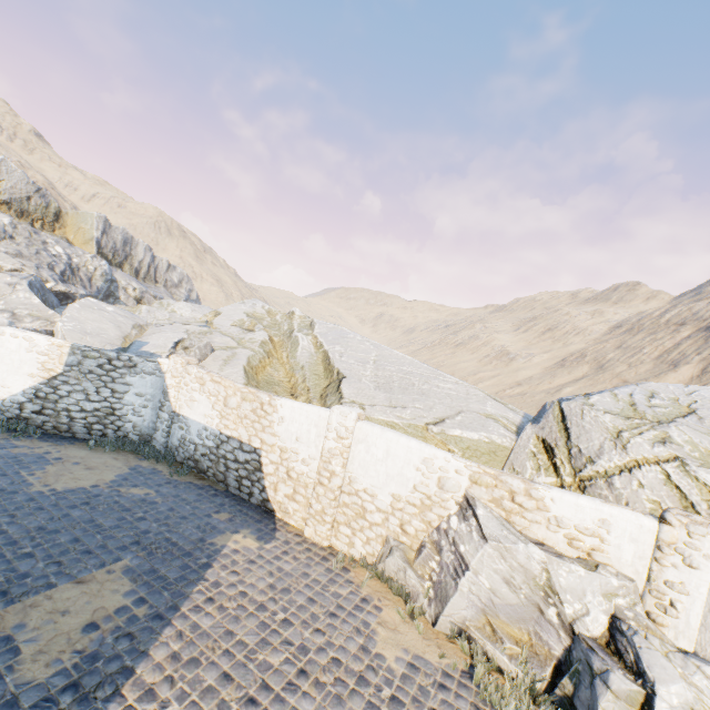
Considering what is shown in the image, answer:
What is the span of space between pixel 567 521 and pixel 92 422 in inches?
526

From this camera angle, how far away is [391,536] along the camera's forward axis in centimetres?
777

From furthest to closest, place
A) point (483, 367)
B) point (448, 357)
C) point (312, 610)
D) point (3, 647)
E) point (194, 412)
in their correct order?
point (448, 357) → point (483, 367) → point (194, 412) → point (312, 610) → point (3, 647)

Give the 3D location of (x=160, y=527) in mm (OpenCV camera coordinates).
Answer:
(-4244, 3760, 7738)

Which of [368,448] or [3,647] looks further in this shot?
[368,448]

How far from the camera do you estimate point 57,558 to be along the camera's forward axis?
246 inches

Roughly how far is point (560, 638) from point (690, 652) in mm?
1640

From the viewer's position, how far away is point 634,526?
5.85m

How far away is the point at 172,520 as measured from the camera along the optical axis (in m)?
8.08

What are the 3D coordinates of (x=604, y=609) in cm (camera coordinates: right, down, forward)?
(394, 403, 562)

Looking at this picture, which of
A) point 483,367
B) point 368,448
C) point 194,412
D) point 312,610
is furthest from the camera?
point 483,367

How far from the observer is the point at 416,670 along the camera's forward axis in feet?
18.2

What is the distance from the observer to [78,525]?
23.7 feet

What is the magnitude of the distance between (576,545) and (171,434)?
440 inches

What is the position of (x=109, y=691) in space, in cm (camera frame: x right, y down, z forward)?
(-299, 410, 432)

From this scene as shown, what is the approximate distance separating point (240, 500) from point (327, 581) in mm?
3631

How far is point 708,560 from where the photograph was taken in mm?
5227

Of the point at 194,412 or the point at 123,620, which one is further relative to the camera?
the point at 194,412

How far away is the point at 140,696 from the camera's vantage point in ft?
14.3

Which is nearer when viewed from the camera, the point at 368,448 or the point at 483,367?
the point at 368,448

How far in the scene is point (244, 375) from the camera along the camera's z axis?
1371cm

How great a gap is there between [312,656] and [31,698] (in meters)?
3.40

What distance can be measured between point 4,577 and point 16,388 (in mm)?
7893
